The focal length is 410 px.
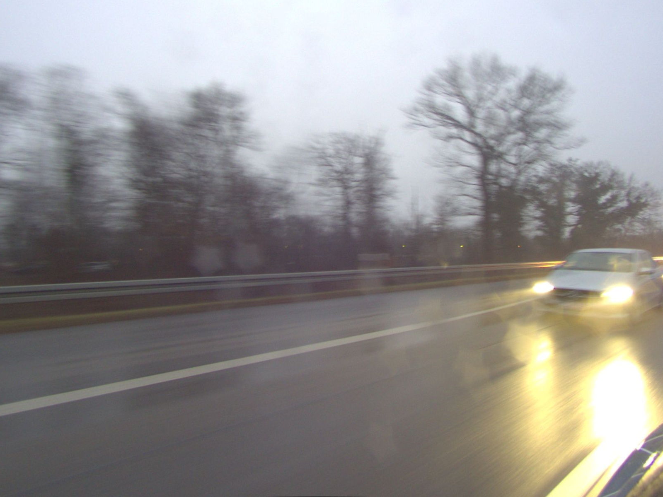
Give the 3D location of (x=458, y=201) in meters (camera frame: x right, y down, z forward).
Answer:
(13.58, -4.90, 44.50)

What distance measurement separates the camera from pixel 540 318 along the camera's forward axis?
8.82 meters

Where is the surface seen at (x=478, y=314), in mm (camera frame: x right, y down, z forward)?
(3232, 1406, 9157)

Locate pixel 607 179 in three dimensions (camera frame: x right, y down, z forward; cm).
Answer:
(4458, -1072, 6771)

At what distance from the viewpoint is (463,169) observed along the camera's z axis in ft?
141

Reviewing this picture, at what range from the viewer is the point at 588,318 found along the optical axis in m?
8.46

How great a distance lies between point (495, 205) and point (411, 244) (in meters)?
11.8

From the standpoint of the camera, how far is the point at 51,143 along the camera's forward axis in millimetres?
35328

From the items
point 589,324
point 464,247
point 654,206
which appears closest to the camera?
point 589,324

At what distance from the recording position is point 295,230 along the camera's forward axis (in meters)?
37.0

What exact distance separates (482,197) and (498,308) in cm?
3751

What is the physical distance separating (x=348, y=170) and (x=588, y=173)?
139 feet

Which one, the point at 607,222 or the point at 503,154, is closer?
the point at 503,154

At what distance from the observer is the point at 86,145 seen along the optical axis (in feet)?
130

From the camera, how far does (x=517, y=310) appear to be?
9.99 metres

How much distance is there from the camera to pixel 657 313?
30.6ft

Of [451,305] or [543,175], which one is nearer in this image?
[451,305]

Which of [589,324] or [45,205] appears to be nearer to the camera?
[589,324]

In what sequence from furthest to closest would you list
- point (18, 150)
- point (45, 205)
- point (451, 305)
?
1. point (45, 205)
2. point (18, 150)
3. point (451, 305)

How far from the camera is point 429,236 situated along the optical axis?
51.9m

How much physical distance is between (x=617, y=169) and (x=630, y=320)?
70.4m

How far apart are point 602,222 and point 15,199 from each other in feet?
261

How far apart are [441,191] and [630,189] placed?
37.9m
